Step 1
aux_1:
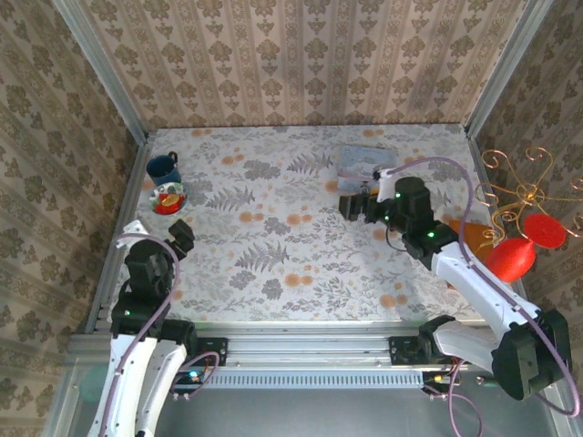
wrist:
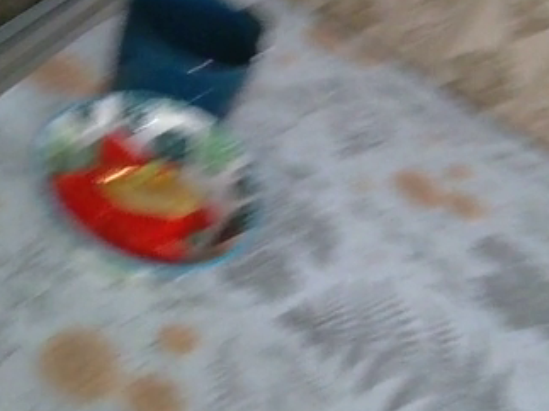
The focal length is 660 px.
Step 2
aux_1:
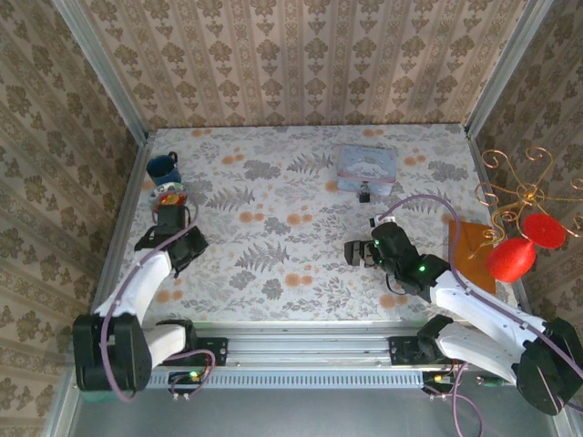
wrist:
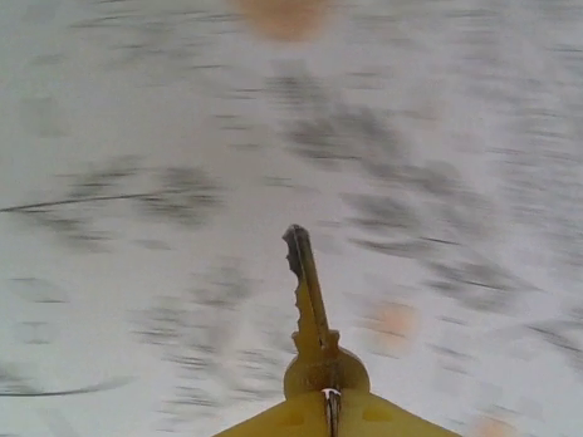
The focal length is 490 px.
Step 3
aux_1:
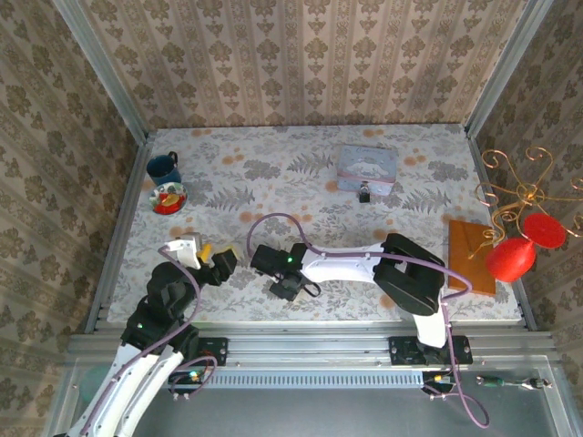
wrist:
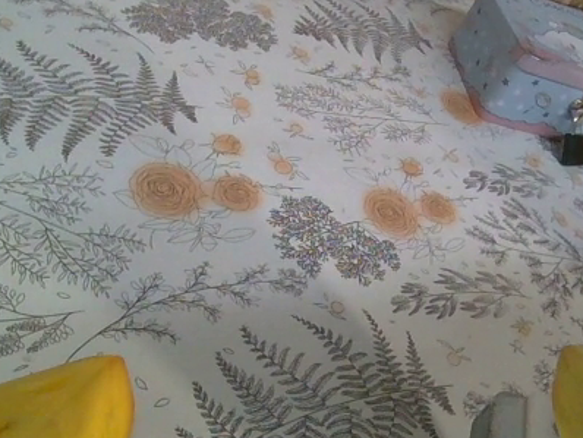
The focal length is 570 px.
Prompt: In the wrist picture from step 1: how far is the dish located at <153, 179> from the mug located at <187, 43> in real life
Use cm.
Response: 10.9

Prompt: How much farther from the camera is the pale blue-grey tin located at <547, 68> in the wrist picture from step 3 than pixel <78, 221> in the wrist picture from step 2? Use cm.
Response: 31.6

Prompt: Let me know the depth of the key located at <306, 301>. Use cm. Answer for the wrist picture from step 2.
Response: 14.9

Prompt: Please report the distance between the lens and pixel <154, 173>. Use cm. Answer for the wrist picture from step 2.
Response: 13.9

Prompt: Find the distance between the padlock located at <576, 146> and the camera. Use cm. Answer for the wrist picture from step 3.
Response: 49.0

